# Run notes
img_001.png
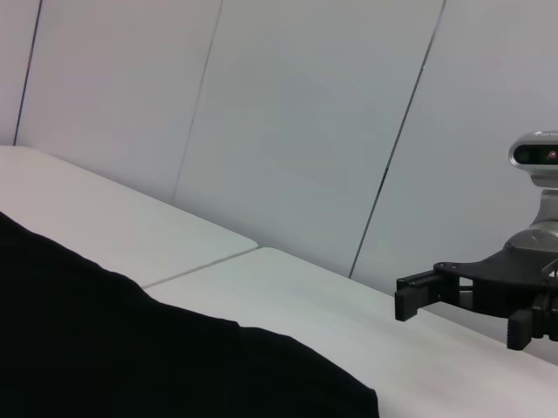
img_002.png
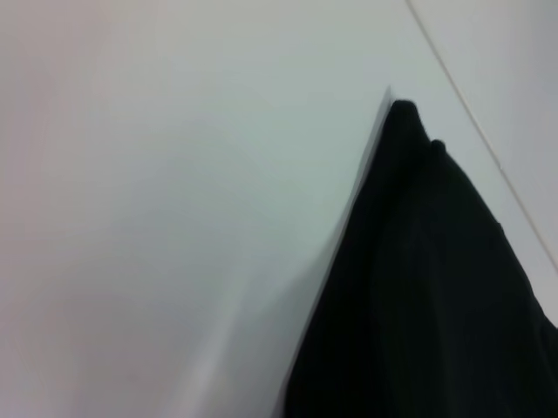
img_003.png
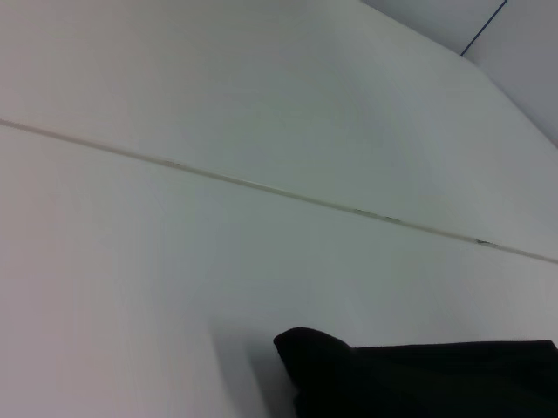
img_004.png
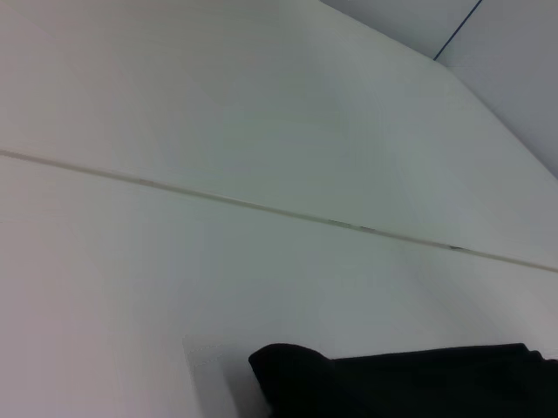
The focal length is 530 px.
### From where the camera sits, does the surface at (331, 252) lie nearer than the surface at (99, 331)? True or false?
false

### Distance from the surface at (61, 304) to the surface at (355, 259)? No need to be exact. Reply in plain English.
approx 20 cm

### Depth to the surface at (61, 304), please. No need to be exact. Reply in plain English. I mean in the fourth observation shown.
Depth: 21 cm.

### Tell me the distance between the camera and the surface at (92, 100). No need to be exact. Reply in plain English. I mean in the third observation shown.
30 cm.

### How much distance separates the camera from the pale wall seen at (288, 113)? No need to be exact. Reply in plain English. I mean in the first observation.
It's roughly 91 cm from the lens.

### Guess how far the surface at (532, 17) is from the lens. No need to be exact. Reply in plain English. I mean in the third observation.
The camera is 95 cm from the surface at (532, 17).

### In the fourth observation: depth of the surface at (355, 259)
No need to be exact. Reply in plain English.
35 cm.

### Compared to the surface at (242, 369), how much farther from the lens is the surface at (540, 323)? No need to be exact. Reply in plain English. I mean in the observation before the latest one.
Around 17 cm deeper.

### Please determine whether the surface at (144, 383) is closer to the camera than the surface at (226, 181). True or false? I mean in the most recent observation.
true

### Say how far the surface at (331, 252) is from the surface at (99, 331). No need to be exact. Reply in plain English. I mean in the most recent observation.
~17 cm

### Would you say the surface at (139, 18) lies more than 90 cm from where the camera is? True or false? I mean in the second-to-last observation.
false

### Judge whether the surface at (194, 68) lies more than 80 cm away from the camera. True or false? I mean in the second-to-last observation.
false

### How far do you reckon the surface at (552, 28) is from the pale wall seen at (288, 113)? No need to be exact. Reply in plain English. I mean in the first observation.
Around 41 cm, point to point.

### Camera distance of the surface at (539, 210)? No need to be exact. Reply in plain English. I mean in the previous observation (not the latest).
That's 59 cm.

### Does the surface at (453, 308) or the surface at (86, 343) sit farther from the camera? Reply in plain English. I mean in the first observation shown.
The surface at (453, 308) is the farther one.

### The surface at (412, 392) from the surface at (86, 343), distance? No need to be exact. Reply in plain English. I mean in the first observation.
roughly 34 cm

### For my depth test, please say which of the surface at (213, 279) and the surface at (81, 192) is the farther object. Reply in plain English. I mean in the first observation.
Looks like the surface at (81, 192).

